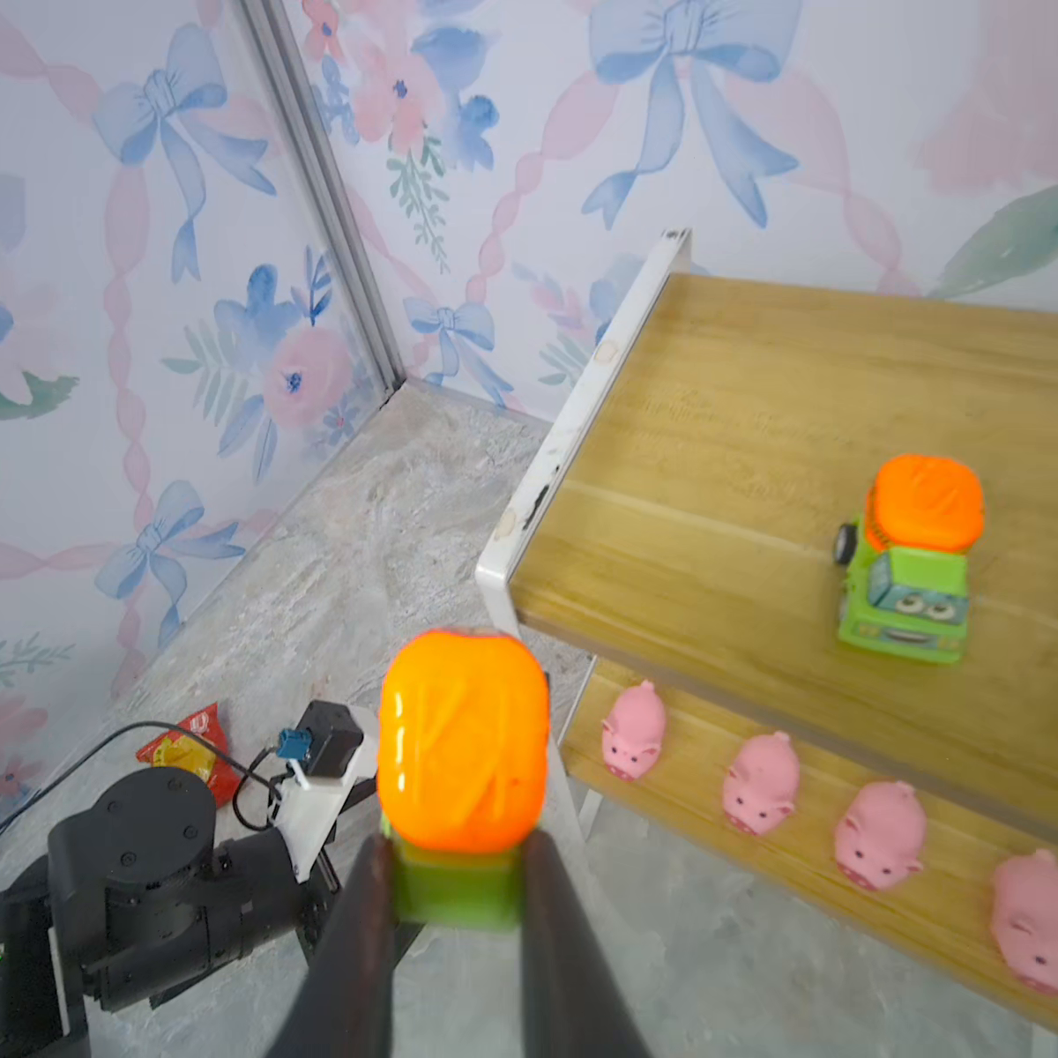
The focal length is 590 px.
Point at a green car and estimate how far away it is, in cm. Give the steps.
Pixel: (908, 589)
Opposite edges: (887, 652), (910, 548)
Apparent size = √((910 − 887)² + (652 − 548)²) = 107 px
True size ≈ 3.0 cm
Depth = focal length × true size ÷ apparent size = 590 × 3.0 ÷ 107 = 16.5 cm
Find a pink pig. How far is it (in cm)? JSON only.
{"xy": [1043, 920], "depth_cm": 24.6}
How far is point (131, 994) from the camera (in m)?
0.304
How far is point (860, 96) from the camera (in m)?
0.374
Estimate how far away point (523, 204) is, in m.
0.573
